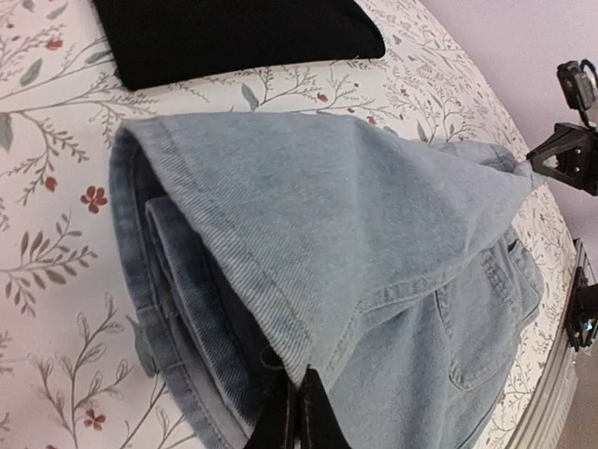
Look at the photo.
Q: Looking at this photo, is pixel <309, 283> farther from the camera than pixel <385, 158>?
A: no
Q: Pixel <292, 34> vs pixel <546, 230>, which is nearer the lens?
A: pixel <292, 34>
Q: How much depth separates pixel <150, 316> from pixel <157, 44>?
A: 5.2 cm
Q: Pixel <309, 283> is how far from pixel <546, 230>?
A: 53.7 cm
